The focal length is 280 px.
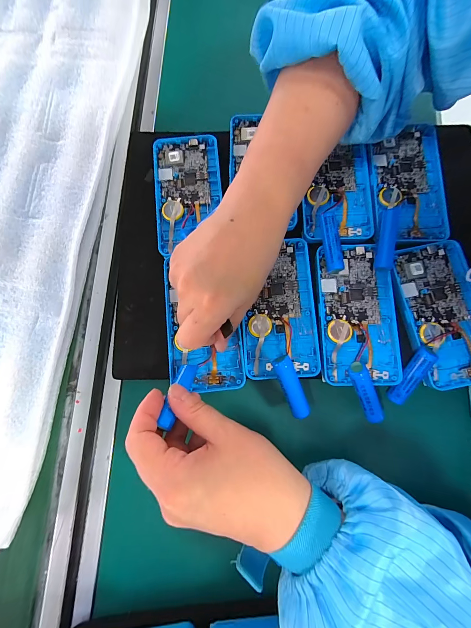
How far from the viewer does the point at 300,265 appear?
0.253m

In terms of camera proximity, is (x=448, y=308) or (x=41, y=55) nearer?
(x=448, y=308)

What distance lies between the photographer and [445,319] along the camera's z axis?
0.238 meters

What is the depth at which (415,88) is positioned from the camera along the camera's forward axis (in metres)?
0.206

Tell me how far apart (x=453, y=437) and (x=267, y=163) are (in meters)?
0.268

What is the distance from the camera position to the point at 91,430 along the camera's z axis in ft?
0.814

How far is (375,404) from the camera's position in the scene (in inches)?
8.49

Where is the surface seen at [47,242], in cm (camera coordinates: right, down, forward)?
(-16.7, -6.3, 24.9)

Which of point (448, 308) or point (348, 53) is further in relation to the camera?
point (448, 308)

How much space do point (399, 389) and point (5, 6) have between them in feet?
1.883

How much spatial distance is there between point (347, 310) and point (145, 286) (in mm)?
183

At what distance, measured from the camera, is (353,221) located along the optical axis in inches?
10.31

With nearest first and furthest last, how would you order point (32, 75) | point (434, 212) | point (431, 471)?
1. point (431, 471)
2. point (434, 212)
3. point (32, 75)

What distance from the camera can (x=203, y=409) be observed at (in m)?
0.188

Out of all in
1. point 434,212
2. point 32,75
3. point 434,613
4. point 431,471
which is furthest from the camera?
point 32,75

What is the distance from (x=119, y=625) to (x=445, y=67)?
1.496 feet

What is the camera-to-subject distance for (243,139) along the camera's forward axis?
280 millimetres

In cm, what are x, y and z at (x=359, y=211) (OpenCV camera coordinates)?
(11.6, -9.6, 26.3)

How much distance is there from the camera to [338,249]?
23.5 cm

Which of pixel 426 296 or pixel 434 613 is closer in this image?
pixel 434 613

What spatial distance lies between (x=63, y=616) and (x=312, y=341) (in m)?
0.293

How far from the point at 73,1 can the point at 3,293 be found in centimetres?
32.7

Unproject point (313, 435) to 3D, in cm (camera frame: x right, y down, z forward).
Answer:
(6.7, 10.4, 24.1)
